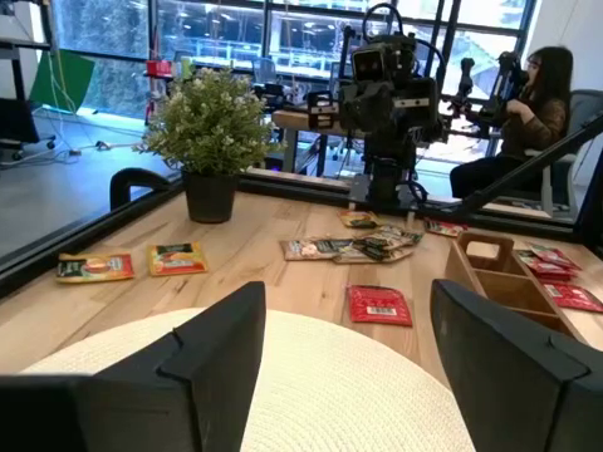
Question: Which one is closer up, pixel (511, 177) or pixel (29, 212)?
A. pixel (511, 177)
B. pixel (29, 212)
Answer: A

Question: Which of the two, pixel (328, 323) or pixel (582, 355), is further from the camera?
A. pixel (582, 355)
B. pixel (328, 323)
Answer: B

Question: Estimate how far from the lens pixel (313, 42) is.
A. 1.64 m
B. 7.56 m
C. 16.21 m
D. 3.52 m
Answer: D

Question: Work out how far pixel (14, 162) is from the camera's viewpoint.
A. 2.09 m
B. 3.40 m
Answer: B

